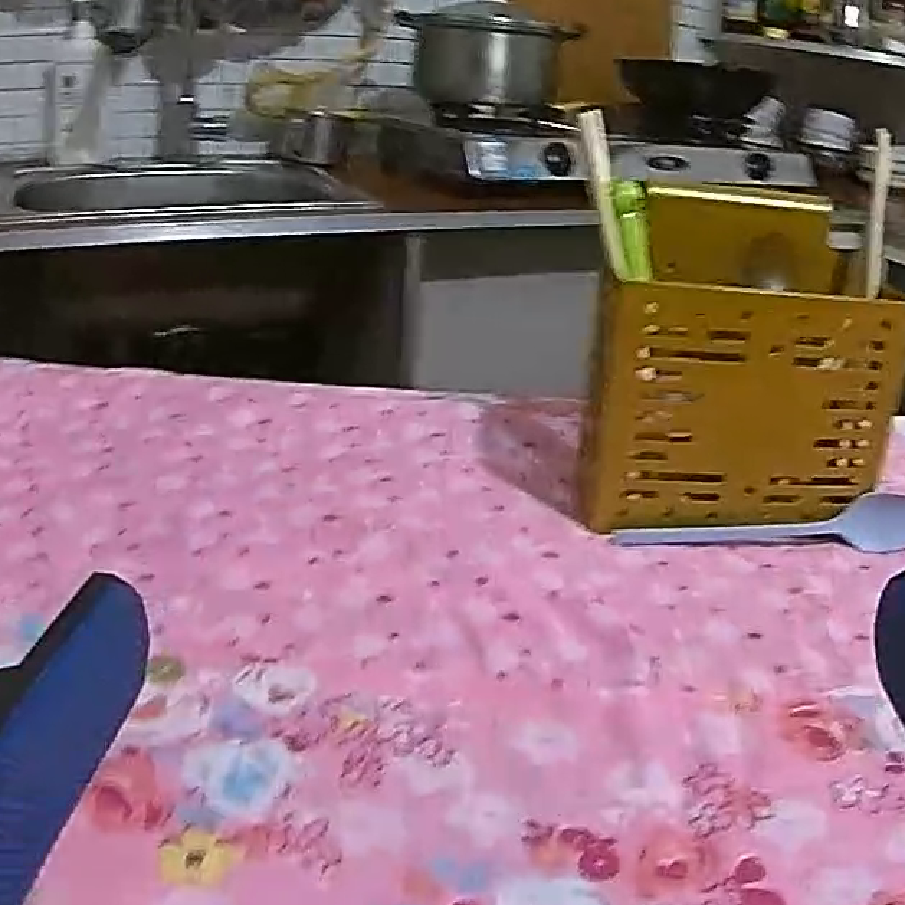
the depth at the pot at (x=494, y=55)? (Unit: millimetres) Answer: 1368
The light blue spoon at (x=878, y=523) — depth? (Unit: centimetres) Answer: 43.2
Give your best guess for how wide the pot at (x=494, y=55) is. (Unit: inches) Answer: 9.2
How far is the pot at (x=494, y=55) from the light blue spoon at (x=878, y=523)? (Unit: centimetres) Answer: 110.1
